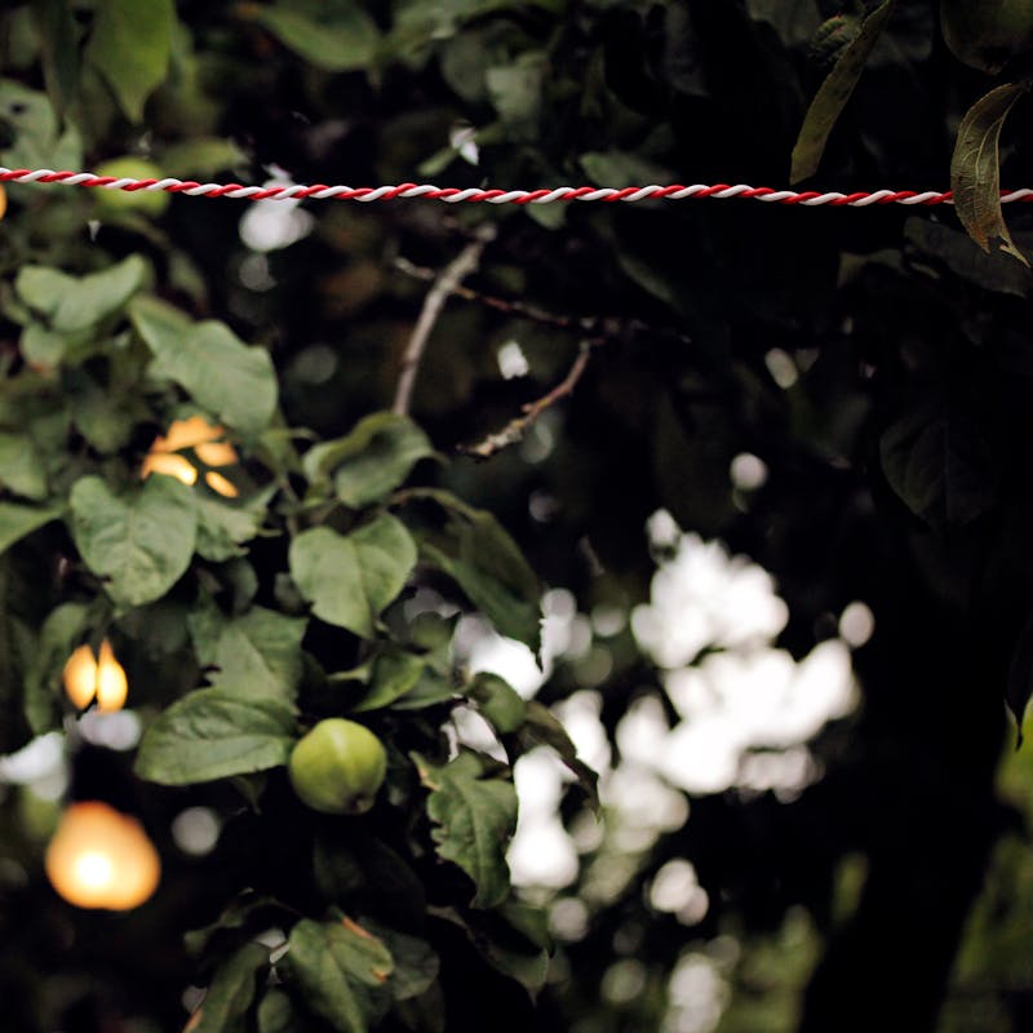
Would the green fruit at (337, 767) make it through a 3 cm-wide passage? True or false?

false

Of the two, the green fruit at (337, 767) and the tree branch at (435, 313), which one is farther back?

tree branch

